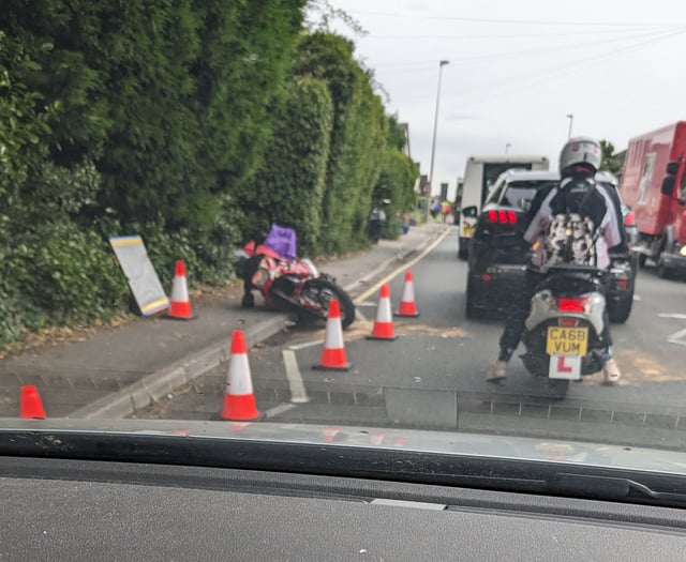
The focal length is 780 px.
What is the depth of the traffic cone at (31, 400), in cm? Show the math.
Edge pixels: (32, 385), (32, 418)
Real size: about 19.6 cm
Size in the image = 418 - 385 = 33 px
Depth = focal length * real size / size in the image = 780 * 19.6 / 33 = 463.3 cm
